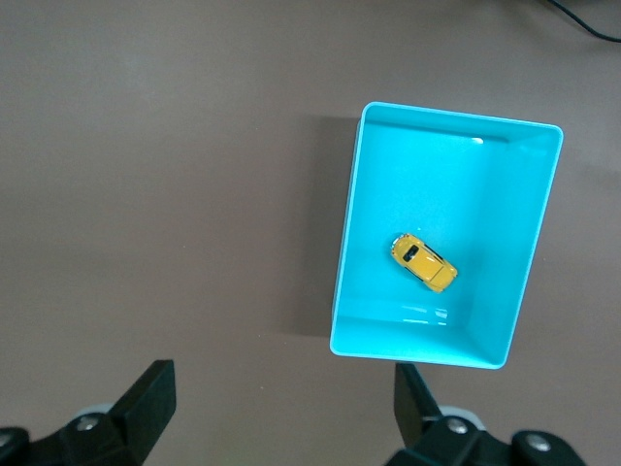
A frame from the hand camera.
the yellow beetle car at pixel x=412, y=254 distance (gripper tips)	40.2 centimeters.
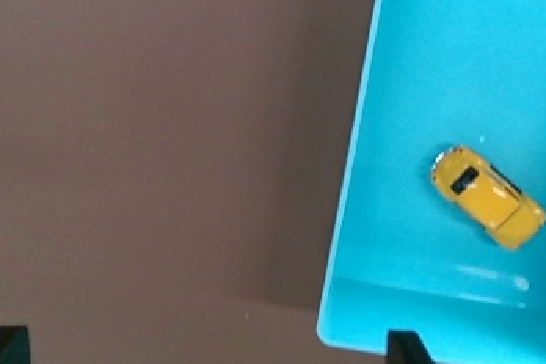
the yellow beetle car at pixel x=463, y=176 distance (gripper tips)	38.7 centimeters.
